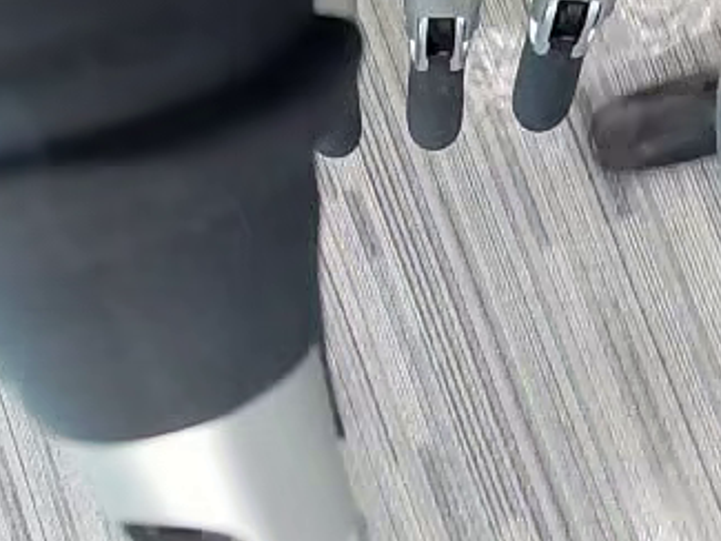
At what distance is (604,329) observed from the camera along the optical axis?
55.0 centimetres

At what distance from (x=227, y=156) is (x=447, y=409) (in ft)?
1.84

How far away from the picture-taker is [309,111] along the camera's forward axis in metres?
0.05

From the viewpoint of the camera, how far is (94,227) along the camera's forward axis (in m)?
0.04

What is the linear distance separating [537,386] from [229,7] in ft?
1.82

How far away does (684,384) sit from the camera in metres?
0.53

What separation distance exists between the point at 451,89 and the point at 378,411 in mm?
452

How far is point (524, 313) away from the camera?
56.5 centimetres

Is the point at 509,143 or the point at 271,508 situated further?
the point at 509,143

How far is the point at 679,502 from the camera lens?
1.750ft

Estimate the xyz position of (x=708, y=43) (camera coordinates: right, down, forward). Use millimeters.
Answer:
(271, -177, 534)

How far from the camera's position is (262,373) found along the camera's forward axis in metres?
0.05

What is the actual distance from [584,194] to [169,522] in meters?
0.55

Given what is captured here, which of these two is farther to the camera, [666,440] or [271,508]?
[666,440]

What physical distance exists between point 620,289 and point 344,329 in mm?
235

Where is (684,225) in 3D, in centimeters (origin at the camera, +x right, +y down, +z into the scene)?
(25.5, -3.6, 53.5)

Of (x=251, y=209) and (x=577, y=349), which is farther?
(x=577, y=349)

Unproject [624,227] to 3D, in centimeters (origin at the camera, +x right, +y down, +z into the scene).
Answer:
(21.2, -3.5, 54.6)

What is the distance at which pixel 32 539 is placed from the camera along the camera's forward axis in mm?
687

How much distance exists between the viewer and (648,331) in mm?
541

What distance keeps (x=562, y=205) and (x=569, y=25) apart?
1.380ft
